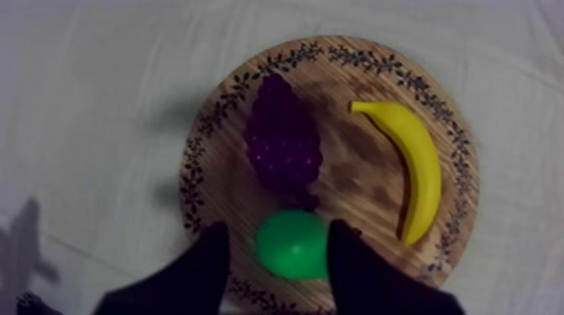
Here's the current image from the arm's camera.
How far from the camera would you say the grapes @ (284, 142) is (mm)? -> 268 mm
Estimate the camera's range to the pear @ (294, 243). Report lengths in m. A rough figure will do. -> 0.26 m
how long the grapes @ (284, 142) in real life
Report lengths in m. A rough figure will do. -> 0.12 m
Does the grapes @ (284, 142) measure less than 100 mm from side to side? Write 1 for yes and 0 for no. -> 1
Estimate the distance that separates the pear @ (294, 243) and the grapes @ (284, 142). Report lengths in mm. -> 82 mm
